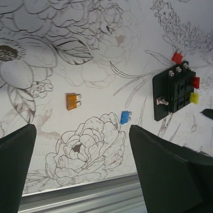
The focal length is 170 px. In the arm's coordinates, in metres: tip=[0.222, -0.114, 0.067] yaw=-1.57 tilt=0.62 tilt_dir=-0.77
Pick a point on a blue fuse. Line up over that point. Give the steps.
Blue fuse: at (125, 117)
Where the gripper would land: (53, 100)
Offset right in the image: about 0.109 m
Offset up in the image: about -0.047 m
Image right, in the arm's axes = (cos(yaw), sin(yaw)) = (cos(-1.57), sin(-1.57)) = (0.001, -1.000)
Image up, in the arm's axes = (-sin(yaw), cos(yaw)) = (1.000, 0.001)
Move = offset right * image right + offset up * image up = 0.109 * (0.001, -1.000) + (-0.047) * (1.000, 0.001) = (-0.047, -0.109) m
Goal = tip + move = (0.222, -0.114) + (-0.047, -0.109) = (0.175, -0.223) m
Length of the move = sqrt((-0.047)^2 + (-0.109)^2) = 0.119 m
Lined up before moving (within 0.02 m)? 0.119 >= 0.02, so no
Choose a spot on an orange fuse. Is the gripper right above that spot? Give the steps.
Orange fuse: at (72, 101)
Where the gripper would land: (53, 100)
Offset right in the image: about 0.023 m
Offset up in the image: about -0.004 m
Image right, in the arm's axes = (cos(yaw), sin(yaw)) = (cos(-1.57), sin(-1.57)) = (0.001, -1.000)
Image up, in the arm's axes = (-sin(yaw), cos(yaw)) = (1.000, 0.001)
Move = offset right * image right + offset up * image up = 0.023 * (0.001, -1.000) + (-0.004) * (1.000, 0.001) = (-0.004, -0.023) m
Goal = tip + move = (0.222, -0.114) + (-0.004, -0.023) = (0.218, -0.137) m
Length of the move = sqrt((-0.004)^2 + (-0.023)^2) = 0.023 m
Lined up (within 0.02 m)? 0.023 >= 0.02, so no
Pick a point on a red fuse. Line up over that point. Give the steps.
Red fuse: at (176, 57)
Where the gripper would land: (53, 100)
Offset right in the image: about 0.191 m
Offset up in the image: about 0.037 m
Image right, in the arm's axes = (cos(yaw), sin(yaw)) = (cos(-1.57), sin(-1.57)) = (0.001, -1.000)
Image up, in the arm's axes = (-sin(yaw), cos(yaw)) = (1.000, 0.001)
Move = offset right * image right + offset up * image up = 0.191 * (0.001, -1.000) + 0.037 * (1.000, 0.001) = (0.037, -0.191) m
Goal = tip + move = (0.222, -0.114) + (0.037, -0.191) = (0.259, -0.305) m
Length of the move = sqrt(0.037^2 + (-0.191)^2) = 0.195 m
Lined up before moving (within 0.02 m)? 0.195 >= 0.02, so no
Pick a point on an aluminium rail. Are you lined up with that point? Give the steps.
Aluminium rail: at (88, 195)
Where the gripper would land: (53, 100)
Offset right in the image: about 0.049 m
Offset up in the image: about -0.193 m
Image right, in the arm's axes = (cos(yaw), sin(yaw)) = (cos(-1.57), sin(-1.57)) = (0.001, -1.000)
Image up, in the arm's axes = (-sin(yaw), cos(yaw)) = (1.000, 0.001)
Move = offset right * image right + offset up * image up = 0.049 * (0.001, -1.000) + (-0.193) * (1.000, 0.001) = (-0.193, -0.049) m
Goal = tip + move = (0.222, -0.114) + (-0.193, -0.049) = (0.029, -0.163) m
Length of the move = sqrt((-0.193)^2 + (-0.049)^2) = 0.199 m
Lined up (within 0.02 m)? 0.199 >= 0.02, so no
